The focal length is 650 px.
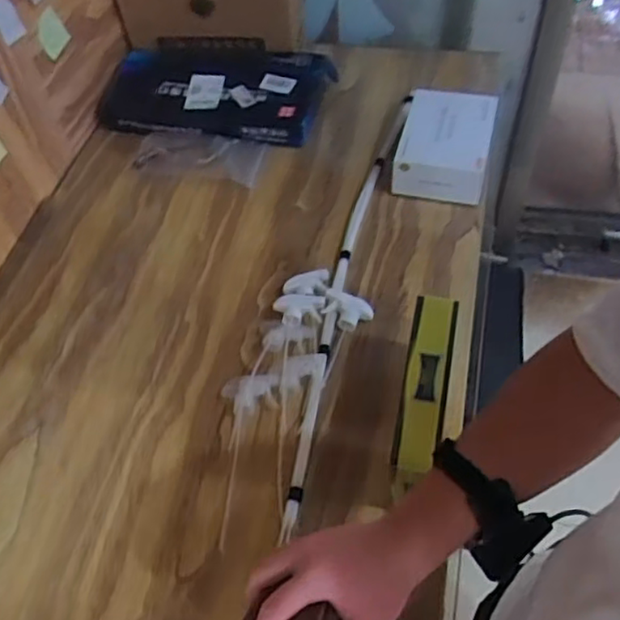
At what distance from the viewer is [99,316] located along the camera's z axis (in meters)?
1.29

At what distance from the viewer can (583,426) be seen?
0.55 meters

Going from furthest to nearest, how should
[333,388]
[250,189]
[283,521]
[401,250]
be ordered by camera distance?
[250,189] > [401,250] > [333,388] > [283,521]

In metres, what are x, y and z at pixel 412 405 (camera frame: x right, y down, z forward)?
(0.134, 0.126, 0.851)

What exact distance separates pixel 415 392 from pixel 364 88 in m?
0.91

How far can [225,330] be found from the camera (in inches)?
44.45

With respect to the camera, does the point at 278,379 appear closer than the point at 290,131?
Yes

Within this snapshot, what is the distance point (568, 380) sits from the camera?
55.0cm

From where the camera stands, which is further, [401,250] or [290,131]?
[290,131]

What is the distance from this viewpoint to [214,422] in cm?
103.3

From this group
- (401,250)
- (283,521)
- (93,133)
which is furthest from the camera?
(93,133)

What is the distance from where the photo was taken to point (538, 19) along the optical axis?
1501 mm

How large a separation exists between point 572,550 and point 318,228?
0.84m

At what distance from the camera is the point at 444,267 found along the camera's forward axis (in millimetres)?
1178

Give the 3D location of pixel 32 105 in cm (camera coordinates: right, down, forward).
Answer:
(-54.5, -40.2, 127.6)

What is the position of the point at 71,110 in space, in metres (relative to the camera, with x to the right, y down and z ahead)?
(-0.513, -0.430, 1.397)

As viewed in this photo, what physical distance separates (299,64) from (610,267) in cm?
127.6

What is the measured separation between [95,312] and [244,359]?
14.67 inches

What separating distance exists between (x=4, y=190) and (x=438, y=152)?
820 millimetres

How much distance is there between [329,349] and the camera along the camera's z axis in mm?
1072

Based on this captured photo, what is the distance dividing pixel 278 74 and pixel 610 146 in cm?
155.2

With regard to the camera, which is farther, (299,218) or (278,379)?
(299,218)

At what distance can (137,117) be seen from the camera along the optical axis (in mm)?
1436
